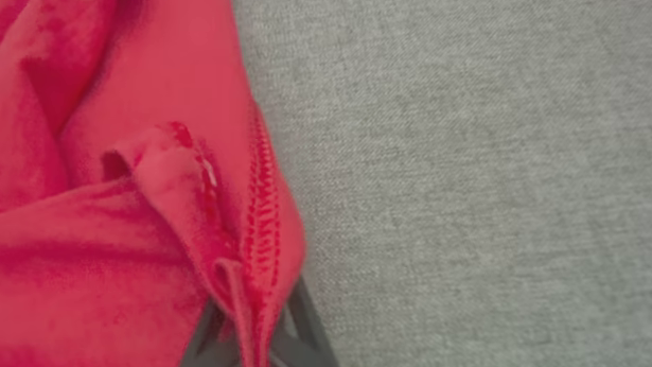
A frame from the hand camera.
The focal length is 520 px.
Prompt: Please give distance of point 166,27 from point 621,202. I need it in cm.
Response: About 12.7 cm apart.

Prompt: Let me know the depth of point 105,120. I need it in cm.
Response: About 13.8 cm.

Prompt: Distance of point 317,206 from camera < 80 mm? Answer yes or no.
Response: No

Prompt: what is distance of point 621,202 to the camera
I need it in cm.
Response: About 12.1 cm.

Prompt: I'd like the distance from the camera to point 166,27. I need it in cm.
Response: Roughly 15.6 cm.

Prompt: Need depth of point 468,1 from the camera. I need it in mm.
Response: Roughly 163 mm from the viewpoint.

